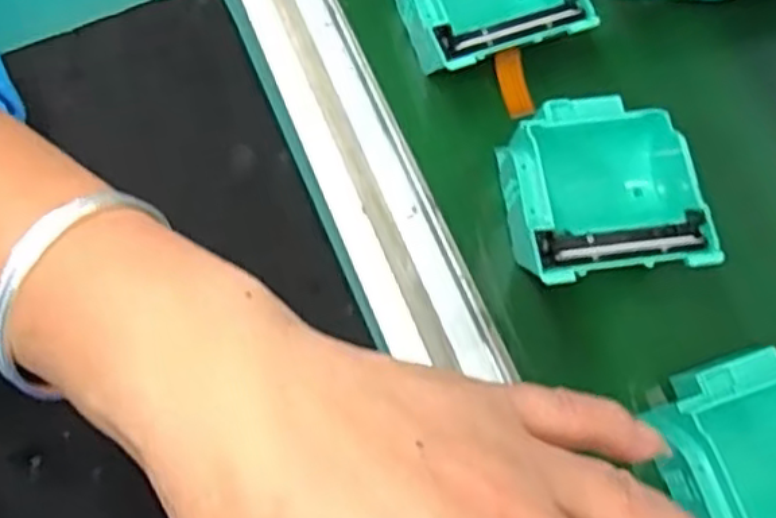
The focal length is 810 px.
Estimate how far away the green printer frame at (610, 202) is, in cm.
34.2
